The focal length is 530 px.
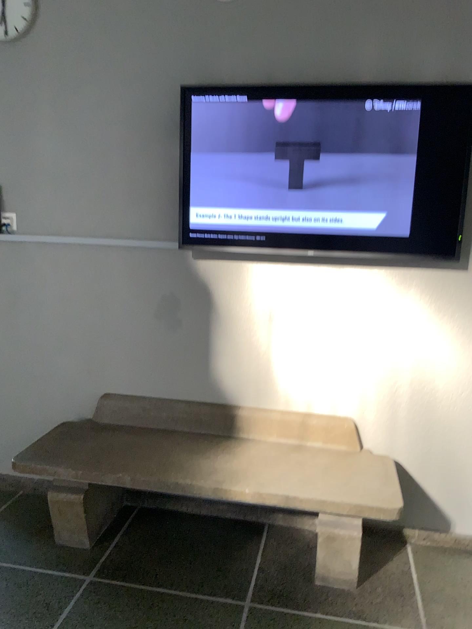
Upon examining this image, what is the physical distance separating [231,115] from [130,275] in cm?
92

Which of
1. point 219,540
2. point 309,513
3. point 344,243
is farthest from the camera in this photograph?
point 219,540

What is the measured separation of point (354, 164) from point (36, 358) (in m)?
1.91

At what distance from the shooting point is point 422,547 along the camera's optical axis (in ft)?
8.28

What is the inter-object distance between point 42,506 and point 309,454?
144 cm

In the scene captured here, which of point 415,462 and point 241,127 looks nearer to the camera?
point 241,127

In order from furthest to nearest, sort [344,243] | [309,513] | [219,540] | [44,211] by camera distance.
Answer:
[44,211]
[219,540]
[344,243]
[309,513]

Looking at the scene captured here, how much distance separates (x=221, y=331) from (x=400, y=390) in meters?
0.91

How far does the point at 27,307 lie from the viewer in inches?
111

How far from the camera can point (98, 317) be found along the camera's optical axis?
2.74 meters

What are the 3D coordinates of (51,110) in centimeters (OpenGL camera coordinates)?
(-91, 100, -260)

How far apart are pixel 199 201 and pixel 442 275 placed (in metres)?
1.16

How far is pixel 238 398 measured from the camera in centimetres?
268

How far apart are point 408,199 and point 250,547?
1.75 meters

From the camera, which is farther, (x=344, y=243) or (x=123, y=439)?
(x=123, y=439)

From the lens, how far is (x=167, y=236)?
2.59 metres

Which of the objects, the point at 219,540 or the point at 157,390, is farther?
the point at 157,390

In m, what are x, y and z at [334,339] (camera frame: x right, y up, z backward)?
(0.47, -0.13, -2.53)

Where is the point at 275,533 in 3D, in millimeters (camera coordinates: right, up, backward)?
(188, -1085, -2594)

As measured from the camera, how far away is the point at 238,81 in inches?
94.5

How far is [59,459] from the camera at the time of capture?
2.37 m

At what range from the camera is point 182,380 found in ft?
8.93

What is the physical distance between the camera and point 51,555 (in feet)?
7.89
